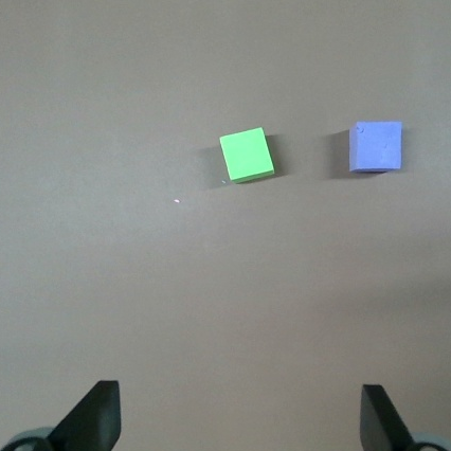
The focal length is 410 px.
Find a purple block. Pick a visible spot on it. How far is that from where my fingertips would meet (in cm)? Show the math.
Where the fingertips would meet: pixel (241, 405), depth ≈ 16.4 cm
Purple block: pixel (375, 140), depth ≈ 55.2 cm
Forward = object depth - fingertip depth = 55.2 - 16.4 = 38.8 cm
Right of the fingertips ≈ 15.6 cm
Down from the fingertips ≈ -21.0 cm
Distance = sqrt(forward^2 + right^2 + down^2) = sqrt(38.8^2 + 15.6^2 + (-21.0)^2) = 46.8 cm
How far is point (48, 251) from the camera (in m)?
0.636
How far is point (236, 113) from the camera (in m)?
0.610
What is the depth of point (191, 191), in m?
0.622
